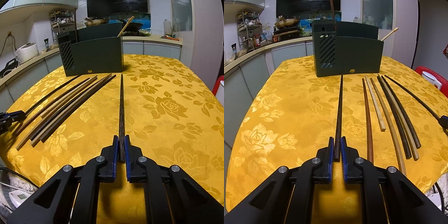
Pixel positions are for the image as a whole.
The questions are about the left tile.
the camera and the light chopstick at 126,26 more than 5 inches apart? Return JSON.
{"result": true}
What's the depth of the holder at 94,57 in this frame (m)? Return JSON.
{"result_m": 0.293}
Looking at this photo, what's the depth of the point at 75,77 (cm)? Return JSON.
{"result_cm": 32.7}
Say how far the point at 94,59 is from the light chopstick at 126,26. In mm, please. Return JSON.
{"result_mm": 142}
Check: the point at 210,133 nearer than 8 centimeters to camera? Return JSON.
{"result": false}
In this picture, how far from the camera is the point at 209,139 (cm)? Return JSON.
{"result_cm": 10.6}
